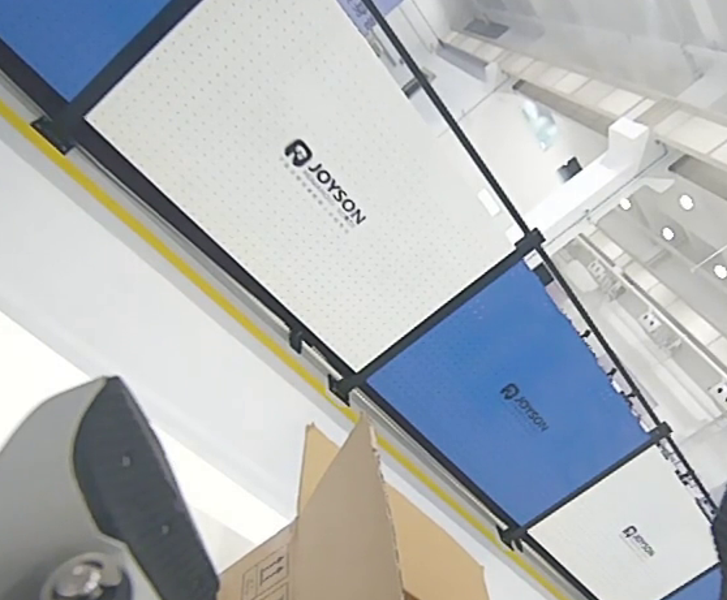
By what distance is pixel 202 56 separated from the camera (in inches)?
93.01

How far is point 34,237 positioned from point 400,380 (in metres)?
1.625

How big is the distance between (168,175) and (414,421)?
1.546 meters

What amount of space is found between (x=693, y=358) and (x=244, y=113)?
6325mm

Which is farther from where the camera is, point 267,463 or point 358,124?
point 358,124

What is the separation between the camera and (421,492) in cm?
290.2

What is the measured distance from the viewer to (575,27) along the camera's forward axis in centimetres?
896.4

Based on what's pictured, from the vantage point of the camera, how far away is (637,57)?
8369 mm

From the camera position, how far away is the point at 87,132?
7.982 feet

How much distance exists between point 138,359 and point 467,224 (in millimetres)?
1427

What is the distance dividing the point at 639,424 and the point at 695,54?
6.326 metres

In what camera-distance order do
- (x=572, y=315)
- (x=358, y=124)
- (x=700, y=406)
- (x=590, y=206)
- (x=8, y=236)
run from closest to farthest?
(x=8, y=236) < (x=358, y=124) < (x=572, y=315) < (x=700, y=406) < (x=590, y=206)

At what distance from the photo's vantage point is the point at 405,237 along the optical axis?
105.56 inches

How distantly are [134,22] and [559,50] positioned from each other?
26.145 ft

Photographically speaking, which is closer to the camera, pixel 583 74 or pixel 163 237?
pixel 163 237

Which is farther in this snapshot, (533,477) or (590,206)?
(590,206)

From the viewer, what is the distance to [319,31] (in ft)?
7.703

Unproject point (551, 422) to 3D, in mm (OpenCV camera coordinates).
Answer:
(990, 637, 3148)

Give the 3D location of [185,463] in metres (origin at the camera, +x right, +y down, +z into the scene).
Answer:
(-0.197, 0.182, 0.696)

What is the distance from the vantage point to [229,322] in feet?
8.330

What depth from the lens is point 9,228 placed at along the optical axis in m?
1.858

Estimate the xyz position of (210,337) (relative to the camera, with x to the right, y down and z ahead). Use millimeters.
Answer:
(-548, 141, 2336)

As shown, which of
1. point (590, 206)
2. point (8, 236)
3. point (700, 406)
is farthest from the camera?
point (590, 206)
